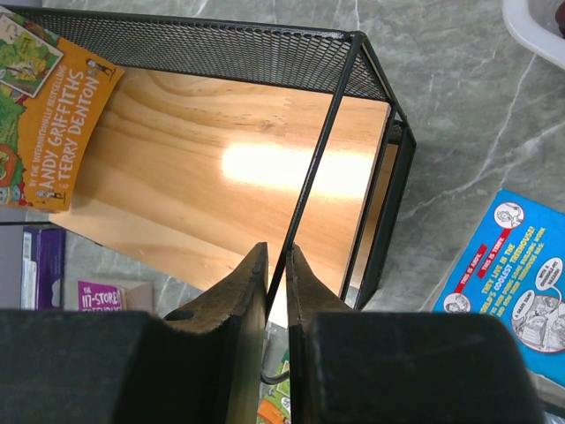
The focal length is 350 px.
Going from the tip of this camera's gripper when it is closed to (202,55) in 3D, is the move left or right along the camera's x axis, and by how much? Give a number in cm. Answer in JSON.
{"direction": "left", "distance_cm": 4.7}

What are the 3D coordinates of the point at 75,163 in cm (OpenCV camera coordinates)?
(-17.9, -3.9, 28.7)

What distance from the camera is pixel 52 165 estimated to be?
0.28 meters

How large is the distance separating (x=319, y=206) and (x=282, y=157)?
4.0 cm

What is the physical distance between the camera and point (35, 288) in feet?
1.78

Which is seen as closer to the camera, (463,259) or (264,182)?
(264,182)

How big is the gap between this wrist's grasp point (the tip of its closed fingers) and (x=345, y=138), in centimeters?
9.5

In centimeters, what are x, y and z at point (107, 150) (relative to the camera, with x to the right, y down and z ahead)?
(-15.3, -5.0, 28.9)

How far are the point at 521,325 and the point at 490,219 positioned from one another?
9.3 cm

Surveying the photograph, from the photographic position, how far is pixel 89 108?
27.5 centimetres

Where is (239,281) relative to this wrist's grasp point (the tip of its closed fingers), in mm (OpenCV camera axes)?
(-9, 2, -50)

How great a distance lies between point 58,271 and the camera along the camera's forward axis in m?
0.56

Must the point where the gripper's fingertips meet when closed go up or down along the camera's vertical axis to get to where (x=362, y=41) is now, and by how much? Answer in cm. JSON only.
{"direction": "up", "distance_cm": 8.3}

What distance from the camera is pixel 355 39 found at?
0.430ft

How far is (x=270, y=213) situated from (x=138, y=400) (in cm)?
19.9

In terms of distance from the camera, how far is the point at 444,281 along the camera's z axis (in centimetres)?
34.0

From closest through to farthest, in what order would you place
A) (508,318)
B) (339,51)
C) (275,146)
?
(339,51), (275,146), (508,318)

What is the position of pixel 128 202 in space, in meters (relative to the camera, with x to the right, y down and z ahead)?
(-0.130, -0.006, 0.279)

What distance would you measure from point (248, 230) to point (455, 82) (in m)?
0.25

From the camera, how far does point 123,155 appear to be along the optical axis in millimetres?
282

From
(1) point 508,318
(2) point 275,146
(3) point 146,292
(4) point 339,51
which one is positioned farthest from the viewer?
(3) point 146,292

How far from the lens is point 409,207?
13.91 inches

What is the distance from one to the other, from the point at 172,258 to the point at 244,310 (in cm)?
20.0

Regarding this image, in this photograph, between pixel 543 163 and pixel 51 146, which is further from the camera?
pixel 543 163

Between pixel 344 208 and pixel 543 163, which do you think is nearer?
pixel 344 208

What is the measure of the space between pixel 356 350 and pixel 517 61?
1.239 ft

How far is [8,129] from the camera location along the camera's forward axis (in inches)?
9.65
